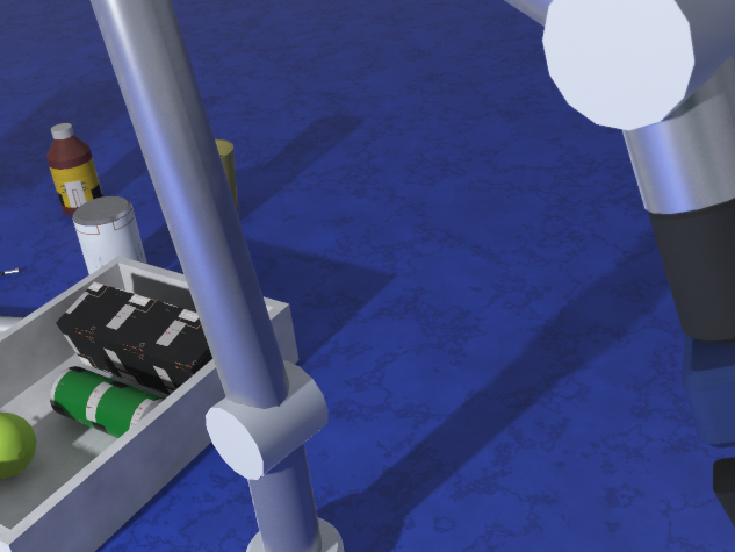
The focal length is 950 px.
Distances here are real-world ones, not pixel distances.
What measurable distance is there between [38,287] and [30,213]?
240mm

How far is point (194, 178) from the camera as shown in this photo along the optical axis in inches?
23.90

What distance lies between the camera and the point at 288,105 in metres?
1.737

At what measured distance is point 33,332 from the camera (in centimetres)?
105.3

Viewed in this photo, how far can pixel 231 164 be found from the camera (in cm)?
130.5

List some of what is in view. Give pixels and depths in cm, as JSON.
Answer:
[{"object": "box", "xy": [136, 337], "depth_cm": 99.8}, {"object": "can", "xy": [108, 231], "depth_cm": 117.0}, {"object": "bottle", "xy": [72, 169], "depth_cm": 139.3}]

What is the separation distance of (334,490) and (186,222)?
0.364m

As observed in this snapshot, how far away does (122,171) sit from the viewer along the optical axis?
155.7 cm

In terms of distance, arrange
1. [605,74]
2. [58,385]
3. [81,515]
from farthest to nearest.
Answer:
[58,385]
[81,515]
[605,74]

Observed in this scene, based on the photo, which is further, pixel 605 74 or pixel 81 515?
pixel 81 515

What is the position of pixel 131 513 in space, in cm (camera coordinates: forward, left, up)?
(87.9, 21.8, -21.9)

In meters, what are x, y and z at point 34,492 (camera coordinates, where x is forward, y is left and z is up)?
(0.917, 0.321, -0.208)

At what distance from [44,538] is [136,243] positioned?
0.489 metres

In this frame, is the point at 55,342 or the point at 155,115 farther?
the point at 55,342

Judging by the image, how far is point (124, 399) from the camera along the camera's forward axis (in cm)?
94.2

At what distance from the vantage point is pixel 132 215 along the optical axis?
1.196m

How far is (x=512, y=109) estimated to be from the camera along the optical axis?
1.613 metres

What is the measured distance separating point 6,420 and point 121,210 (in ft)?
1.129
